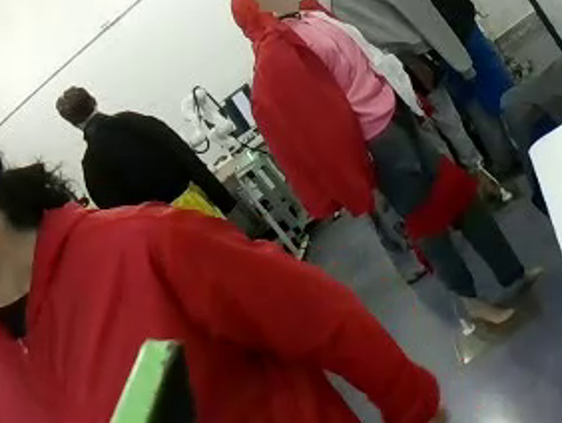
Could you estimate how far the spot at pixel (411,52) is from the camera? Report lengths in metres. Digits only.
3.37
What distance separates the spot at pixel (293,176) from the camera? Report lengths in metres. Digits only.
2.60
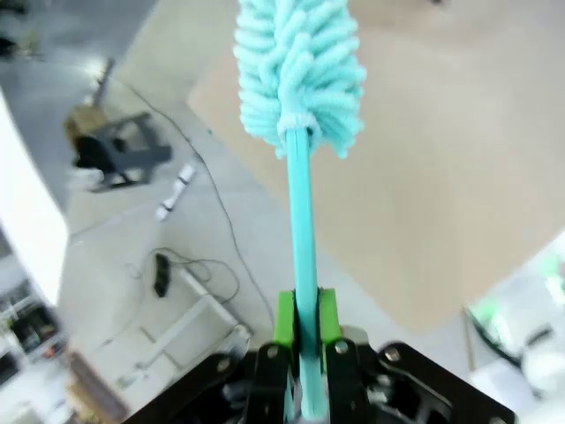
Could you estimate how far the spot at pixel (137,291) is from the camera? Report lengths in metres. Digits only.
2.22
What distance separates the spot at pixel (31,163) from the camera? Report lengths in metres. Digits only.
0.83
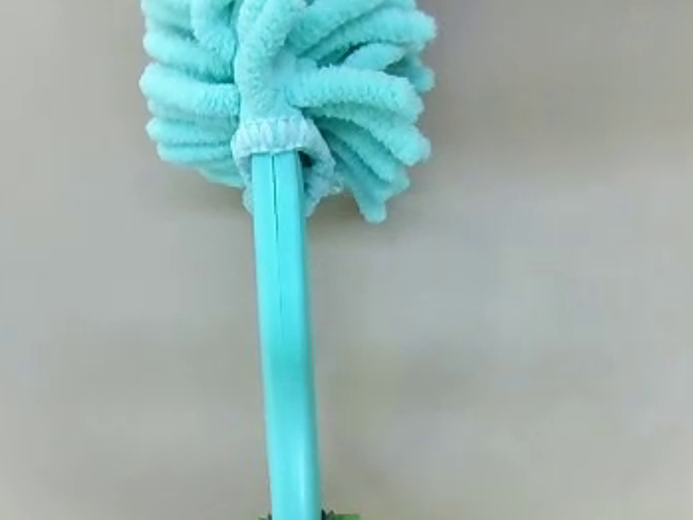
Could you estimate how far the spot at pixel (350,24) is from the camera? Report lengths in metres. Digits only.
0.14
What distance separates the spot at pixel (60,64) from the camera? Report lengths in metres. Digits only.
0.26
